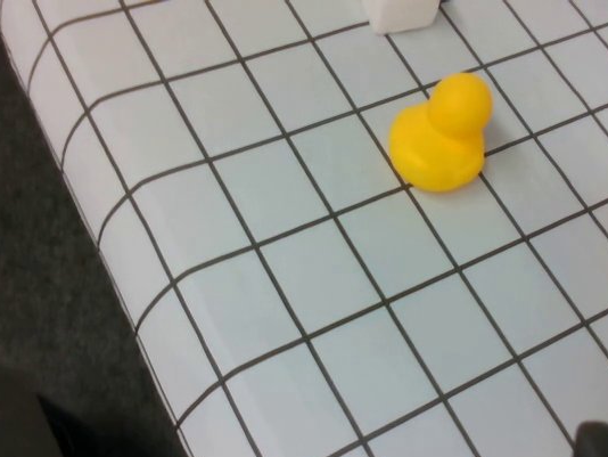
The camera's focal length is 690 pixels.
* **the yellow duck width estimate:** 53 mm
